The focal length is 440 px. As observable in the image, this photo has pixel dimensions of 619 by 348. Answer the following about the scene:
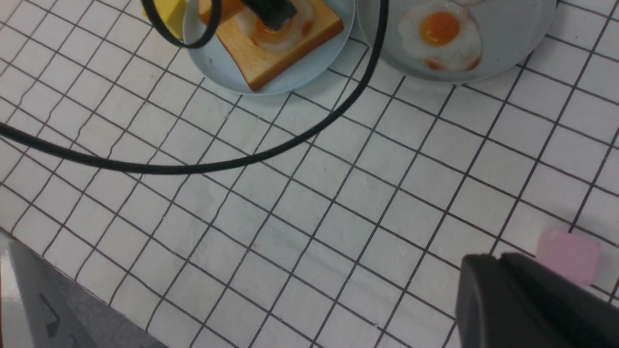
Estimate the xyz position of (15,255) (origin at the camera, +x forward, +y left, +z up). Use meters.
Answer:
(0.474, 0.327, -0.080)

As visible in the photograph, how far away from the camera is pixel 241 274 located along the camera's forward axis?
41.7 cm

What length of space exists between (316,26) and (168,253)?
274 mm

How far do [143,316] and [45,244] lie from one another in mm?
141

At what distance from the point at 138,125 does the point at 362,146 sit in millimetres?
248

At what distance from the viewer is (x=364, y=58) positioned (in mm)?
453

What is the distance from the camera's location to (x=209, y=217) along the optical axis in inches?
17.23

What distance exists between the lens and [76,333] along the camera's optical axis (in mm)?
564

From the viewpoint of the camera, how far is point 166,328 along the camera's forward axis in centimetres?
41.7

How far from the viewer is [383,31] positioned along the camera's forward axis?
0.429 meters

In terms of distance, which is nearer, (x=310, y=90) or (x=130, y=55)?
(x=310, y=90)

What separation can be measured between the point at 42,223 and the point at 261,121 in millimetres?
259

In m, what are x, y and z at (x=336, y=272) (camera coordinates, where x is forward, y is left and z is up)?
(0.401, -0.016, -0.083)

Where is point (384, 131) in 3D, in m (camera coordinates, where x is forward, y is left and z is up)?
(0.429, -0.064, 0.049)

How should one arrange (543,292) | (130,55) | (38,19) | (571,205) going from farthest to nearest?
(38,19)
(130,55)
(571,205)
(543,292)

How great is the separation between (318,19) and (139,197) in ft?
0.859

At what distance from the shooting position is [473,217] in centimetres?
39.3

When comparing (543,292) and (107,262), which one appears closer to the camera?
(543,292)

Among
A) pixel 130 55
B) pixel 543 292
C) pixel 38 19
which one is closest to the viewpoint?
pixel 543 292

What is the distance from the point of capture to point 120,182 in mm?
466

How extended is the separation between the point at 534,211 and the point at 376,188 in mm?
138

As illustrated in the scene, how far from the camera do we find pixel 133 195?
1.507 feet

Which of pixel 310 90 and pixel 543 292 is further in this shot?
pixel 310 90
